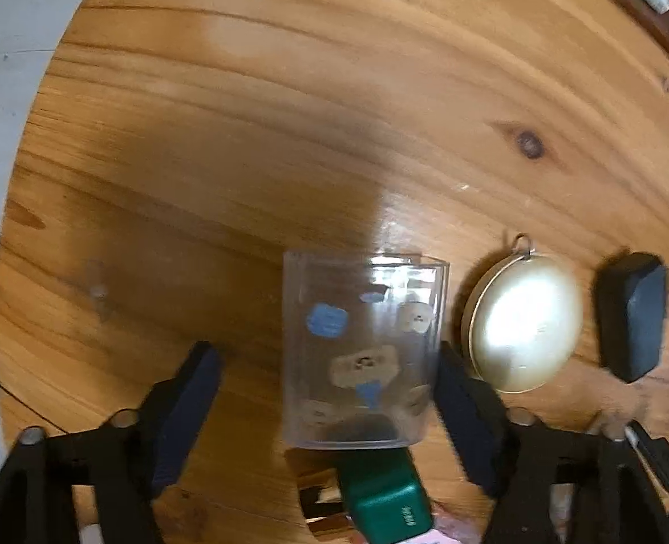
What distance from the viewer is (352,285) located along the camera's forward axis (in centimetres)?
9.6

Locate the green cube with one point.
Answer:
(384, 496)

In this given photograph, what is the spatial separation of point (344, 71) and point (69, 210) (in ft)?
0.38

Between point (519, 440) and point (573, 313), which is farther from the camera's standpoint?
point (573, 313)

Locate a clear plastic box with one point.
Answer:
(364, 354)

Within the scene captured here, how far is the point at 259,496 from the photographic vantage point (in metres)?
0.13

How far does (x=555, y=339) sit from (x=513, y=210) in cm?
5.0

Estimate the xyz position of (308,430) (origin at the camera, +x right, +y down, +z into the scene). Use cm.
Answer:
(-0.8, 5.0, 10.2)

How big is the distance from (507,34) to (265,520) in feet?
0.78

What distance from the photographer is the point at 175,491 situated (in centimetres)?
12.5

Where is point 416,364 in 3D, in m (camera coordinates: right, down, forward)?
(0.024, 0.027, 0.100)

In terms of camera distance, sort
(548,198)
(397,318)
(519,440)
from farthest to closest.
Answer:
1. (548,198)
2. (397,318)
3. (519,440)

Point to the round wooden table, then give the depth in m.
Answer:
[319, 74], 0.105 m

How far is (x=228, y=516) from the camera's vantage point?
0.422ft

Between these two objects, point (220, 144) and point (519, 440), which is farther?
point (220, 144)

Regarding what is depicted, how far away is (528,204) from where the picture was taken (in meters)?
0.12

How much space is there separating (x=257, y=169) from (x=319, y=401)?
0.248ft

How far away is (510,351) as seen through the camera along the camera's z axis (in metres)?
0.11

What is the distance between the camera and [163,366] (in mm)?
116

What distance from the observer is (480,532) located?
0.454 ft
